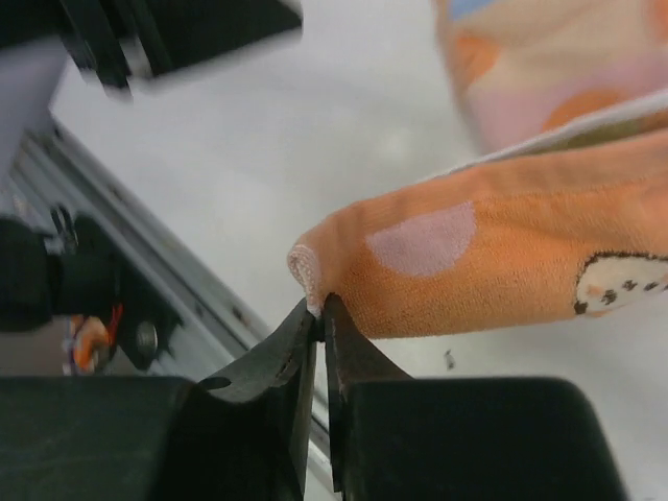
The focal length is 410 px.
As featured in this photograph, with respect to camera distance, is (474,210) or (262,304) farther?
(262,304)

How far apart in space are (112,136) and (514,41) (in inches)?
15.47

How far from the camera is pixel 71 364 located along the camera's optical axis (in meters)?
0.428

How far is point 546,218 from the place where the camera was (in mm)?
167

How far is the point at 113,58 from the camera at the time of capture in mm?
139

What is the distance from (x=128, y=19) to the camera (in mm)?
144

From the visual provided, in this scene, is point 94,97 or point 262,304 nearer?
point 262,304

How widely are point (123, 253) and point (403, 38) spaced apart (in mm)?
319

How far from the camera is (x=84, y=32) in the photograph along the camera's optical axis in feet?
0.427

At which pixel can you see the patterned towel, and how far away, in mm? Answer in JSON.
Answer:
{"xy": [501, 261], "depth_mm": 164}

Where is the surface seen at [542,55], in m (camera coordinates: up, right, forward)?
(0.116, 0.121, 0.239)

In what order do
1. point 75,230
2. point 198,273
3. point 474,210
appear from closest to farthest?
1. point 474,210
2. point 198,273
3. point 75,230

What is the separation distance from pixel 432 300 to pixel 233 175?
236 mm

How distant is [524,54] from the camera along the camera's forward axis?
9.58 inches

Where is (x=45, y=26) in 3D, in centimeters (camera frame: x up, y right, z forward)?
(8.0, -10.2, 14.3)

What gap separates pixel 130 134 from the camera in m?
0.419

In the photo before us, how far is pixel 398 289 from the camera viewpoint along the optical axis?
0.535 feet

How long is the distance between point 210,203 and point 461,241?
25.0cm
